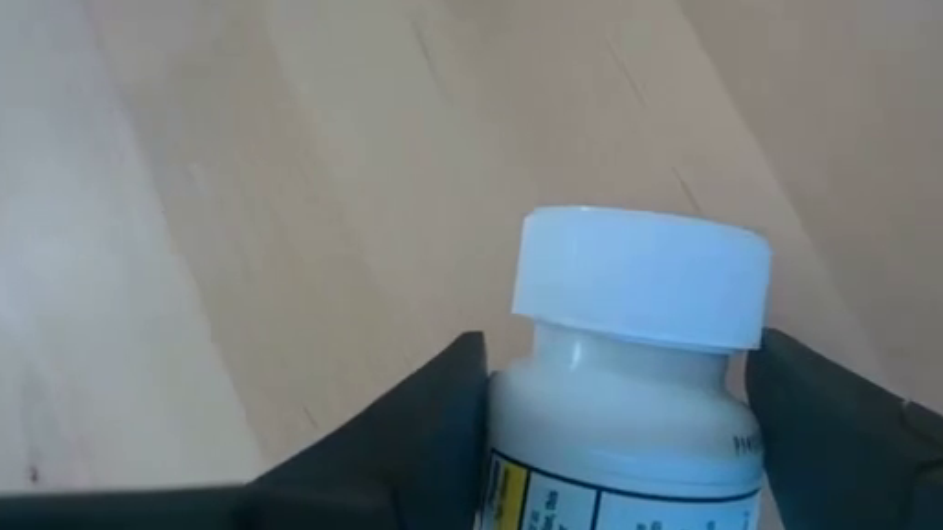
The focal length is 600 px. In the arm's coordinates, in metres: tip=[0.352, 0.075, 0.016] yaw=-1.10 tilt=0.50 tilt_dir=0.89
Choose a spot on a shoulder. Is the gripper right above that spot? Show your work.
Shoulder: pixel (617, 398)
Where the gripper would land: (619, 364)
Error right in the image: about 0.003 m
Error up in the image: about -0.003 m
Image right, in the arm's axes = (cos(yaw), sin(yaw)) = (cos(-1.10), sin(-1.10)) = (0.454, -0.891)
Image up, in the arm's axes = (-sin(yaw), cos(yaw)) = (0.891, 0.454)
Move = error right * image right + error up * image up = 0.003 * (0.454, -0.891) + (-0.003) * (0.891, 0.454) = (-0.001, -0.004) m
New position = tip + move = (0.352, 0.075) + (-0.001, -0.004) = (0.351, 0.071) m
Length of the move = sqrt((-0.001)^2 + (-0.004)^2) = 0.004 m
Lined up (within 0.02 m)? 0.004 < 0.02, so yes
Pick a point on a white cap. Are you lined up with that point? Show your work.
White cap: pixel (641, 277)
Where the gripper would land: (619, 364)
Error right in the image: about 0.007 m
Error up in the image: about 0.014 m
Image right, in the arm's axes = (cos(yaw), sin(yaw)) = (cos(-1.10), sin(-1.10)) = (0.454, -0.891)
Image up, in the arm's axes = (-sin(yaw), cos(yaw)) = (0.891, 0.454)
Move = error right * image right + error up * image up = 0.007 * (0.454, -0.891) + 0.014 * (0.891, 0.454) = (0.016, 0.000) m
New position = tip + move = (0.352, 0.075) + (0.016, 0.000) = (0.368, 0.075) m
Length of the move = sqrt(0.016^2 + 0.000^2) = 0.016 m
Lined up (within 0.02 m)? 0.016 < 0.02, so yes
